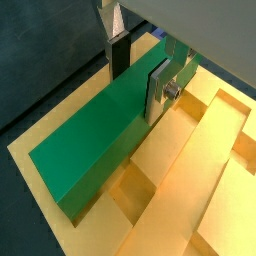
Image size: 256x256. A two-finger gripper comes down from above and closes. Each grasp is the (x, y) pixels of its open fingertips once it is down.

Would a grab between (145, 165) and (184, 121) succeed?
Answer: No

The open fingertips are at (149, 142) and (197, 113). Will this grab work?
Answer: No

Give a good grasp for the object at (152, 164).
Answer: [[143, 126], [186, 167]]

